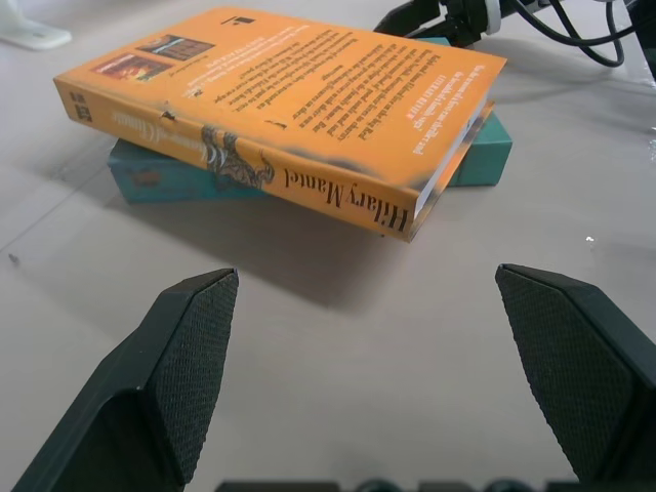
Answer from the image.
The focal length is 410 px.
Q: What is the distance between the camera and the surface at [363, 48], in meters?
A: about 0.253 meters
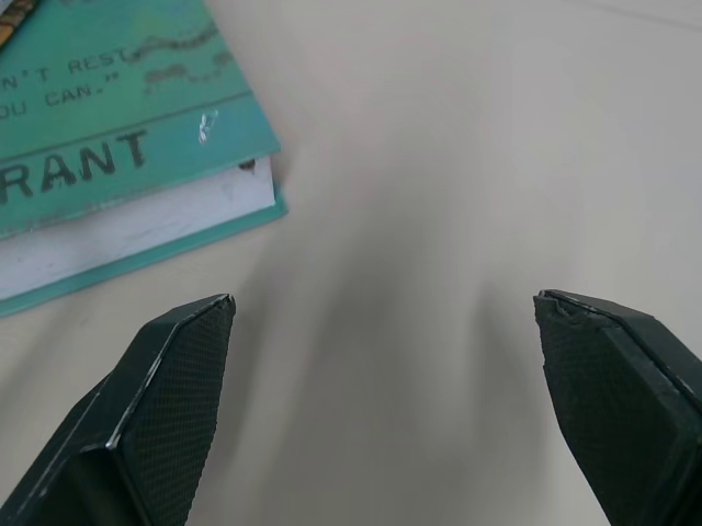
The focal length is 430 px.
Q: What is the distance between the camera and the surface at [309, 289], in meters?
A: about 0.129 meters
